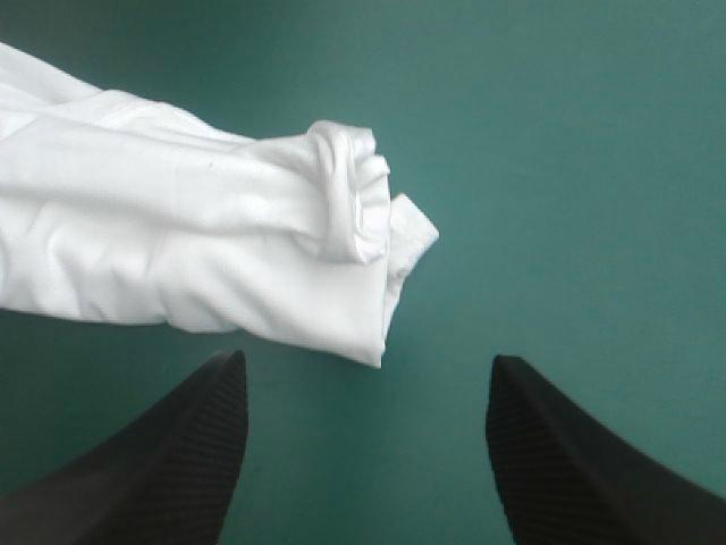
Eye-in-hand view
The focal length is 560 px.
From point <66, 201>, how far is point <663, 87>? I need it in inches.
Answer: 13.7
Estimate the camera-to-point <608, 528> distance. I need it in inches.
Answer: 2.7
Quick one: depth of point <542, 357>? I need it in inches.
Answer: 13.0
